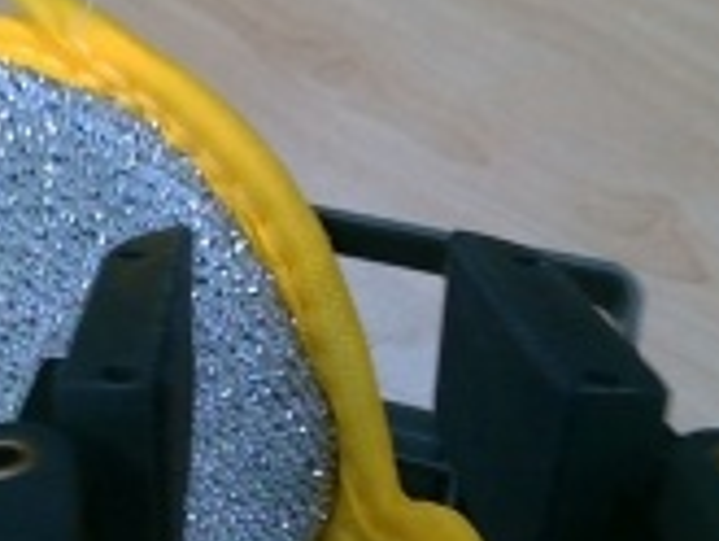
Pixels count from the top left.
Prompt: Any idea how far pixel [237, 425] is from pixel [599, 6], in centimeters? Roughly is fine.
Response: 24 centimeters.

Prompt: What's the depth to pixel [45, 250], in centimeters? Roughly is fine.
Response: 12 centimeters.

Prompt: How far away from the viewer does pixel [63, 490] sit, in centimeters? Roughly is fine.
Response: 6 centimeters.

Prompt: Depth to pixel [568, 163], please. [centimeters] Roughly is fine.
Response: 28 centimeters.

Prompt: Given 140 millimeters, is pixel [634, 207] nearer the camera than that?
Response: No.

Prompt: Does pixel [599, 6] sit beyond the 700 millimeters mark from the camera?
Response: No.

